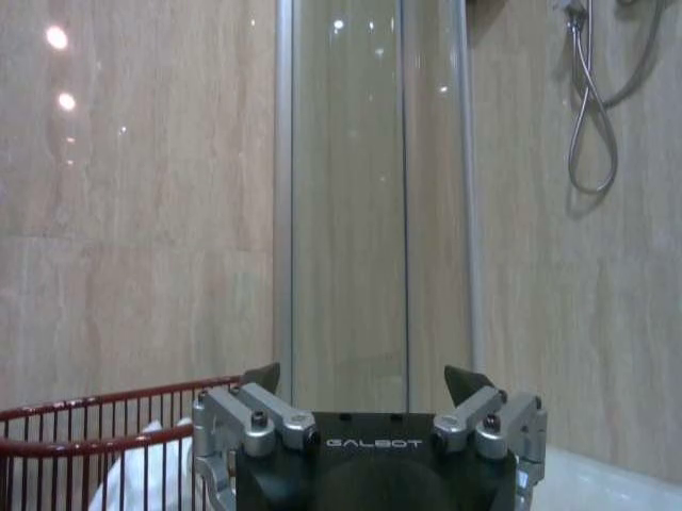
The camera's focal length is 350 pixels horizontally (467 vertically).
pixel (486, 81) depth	135 cm
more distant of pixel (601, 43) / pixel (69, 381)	Pixel (601, 43)
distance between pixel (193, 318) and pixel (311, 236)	28 cm
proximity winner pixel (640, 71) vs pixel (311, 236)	Pixel (311, 236)
